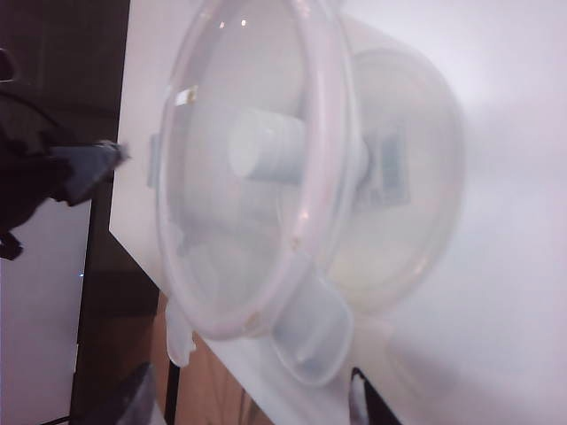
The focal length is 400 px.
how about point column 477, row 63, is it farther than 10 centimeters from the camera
yes

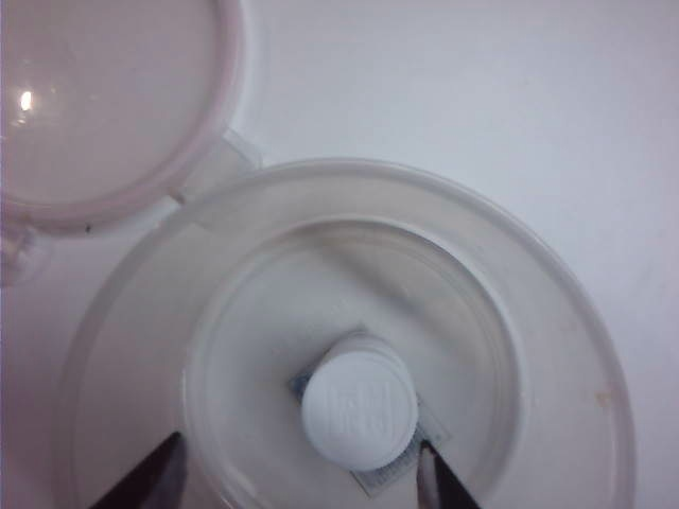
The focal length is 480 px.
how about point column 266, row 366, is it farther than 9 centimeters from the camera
yes

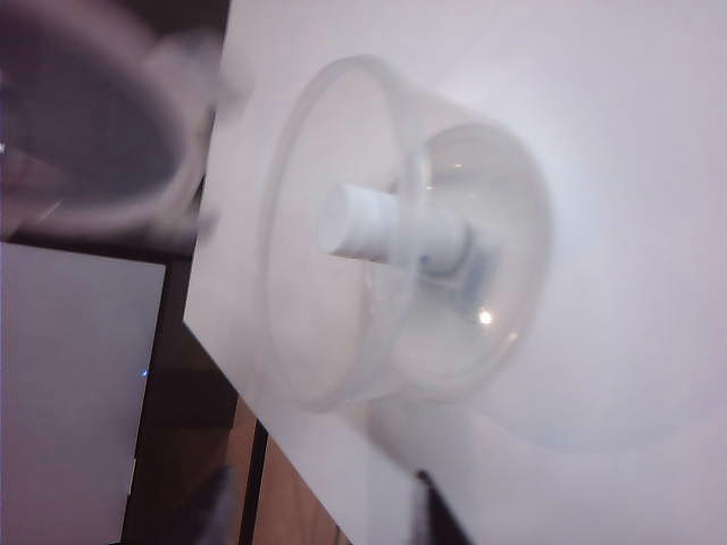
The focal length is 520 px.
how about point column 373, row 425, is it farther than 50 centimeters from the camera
no

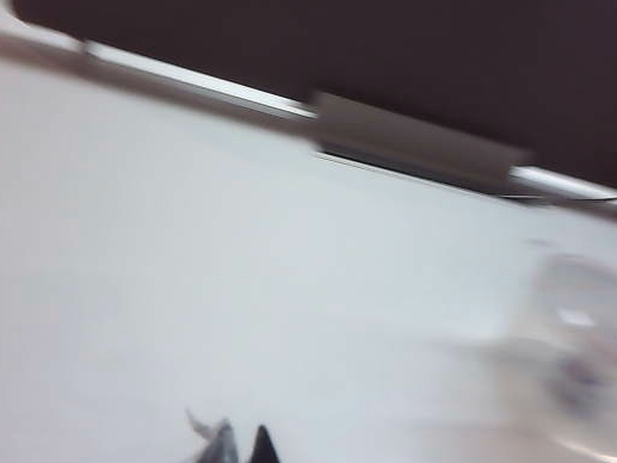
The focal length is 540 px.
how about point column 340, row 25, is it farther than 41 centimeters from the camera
yes

